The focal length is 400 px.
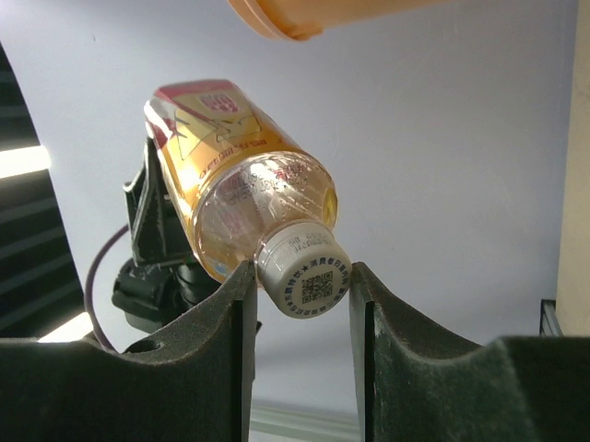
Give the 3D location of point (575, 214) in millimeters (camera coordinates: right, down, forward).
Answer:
(299, -7, 409)

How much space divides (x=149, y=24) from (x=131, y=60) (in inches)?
2.66

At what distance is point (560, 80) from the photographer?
44.7cm

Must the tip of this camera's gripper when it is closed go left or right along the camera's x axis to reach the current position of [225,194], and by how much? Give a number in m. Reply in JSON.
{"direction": "left", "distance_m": 0.030}

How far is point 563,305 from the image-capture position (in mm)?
462

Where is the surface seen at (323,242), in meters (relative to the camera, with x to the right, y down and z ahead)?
(0.009, 0.007, 0.125)

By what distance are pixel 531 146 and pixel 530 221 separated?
3.90 inches

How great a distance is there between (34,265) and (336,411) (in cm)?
115.5

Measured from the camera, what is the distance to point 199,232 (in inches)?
6.19

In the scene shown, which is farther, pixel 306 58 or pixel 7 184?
pixel 7 184

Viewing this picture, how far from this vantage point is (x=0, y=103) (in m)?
1.20

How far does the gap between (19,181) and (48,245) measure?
0.23 m

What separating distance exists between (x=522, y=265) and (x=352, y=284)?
1.671 feet

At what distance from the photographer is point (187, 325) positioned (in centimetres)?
8.7

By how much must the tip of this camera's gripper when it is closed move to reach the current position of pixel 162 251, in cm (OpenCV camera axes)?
(-9.3, 0.3, 12.2)

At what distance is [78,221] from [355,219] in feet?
1.89

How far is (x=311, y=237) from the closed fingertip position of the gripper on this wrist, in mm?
26

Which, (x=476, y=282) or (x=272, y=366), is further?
(x=272, y=366)

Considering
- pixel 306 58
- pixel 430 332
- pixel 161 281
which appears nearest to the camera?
pixel 430 332

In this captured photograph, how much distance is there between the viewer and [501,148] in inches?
19.56

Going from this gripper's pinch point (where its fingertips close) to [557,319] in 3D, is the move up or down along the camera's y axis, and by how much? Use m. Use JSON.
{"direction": "down", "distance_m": 0.111}

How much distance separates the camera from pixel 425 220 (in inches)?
22.30

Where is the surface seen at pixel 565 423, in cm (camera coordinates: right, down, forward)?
(2.1, 1.6, 2.9)

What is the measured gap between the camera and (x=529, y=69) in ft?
1.50

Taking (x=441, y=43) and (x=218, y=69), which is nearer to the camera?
(x=441, y=43)

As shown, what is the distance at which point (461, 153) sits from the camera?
1.699ft

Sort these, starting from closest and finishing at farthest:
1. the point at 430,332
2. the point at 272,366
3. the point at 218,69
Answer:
the point at 430,332, the point at 218,69, the point at 272,366
